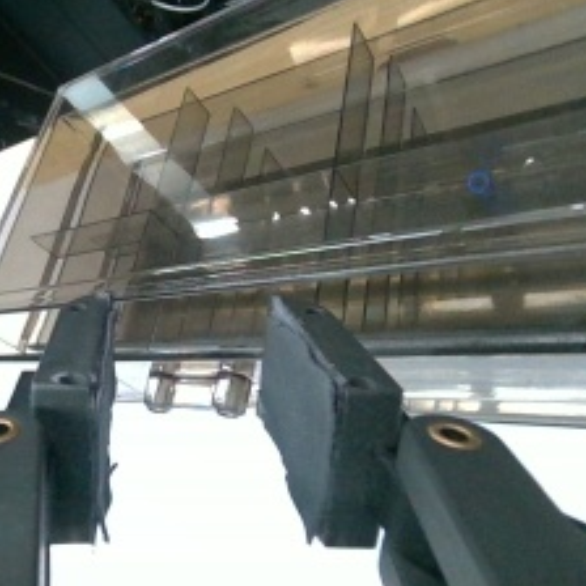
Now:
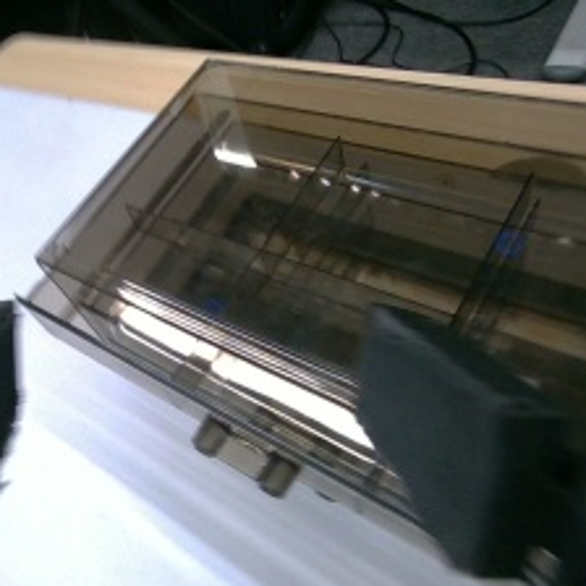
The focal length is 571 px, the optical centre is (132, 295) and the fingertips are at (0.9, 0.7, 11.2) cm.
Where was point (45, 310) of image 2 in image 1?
out of view
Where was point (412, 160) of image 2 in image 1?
[270, 81]
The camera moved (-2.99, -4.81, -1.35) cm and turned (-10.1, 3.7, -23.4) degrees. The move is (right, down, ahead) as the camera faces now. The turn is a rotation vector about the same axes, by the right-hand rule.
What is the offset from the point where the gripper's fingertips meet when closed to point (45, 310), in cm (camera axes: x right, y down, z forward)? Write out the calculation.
In image 1: out of view, so can't triangulate
Estimated depth ~ 24.2 cm
Right of the camera = (x - centre x) * depth / focal length = (45 - 132) * 24.2 / 571 = -3.7 cm
Down from the camera = (y - centre y) * depth / focal length = (310 - 295) * 24.2 / 571 = 0.6 cm
From the fingertips = (right, down, depth) - fingertips = (-3.7, 0.6, 24.2) - (0.9, 0.7, 11.2) = (-4.6, -0.1, 13.0) cm
Between the fingers? no
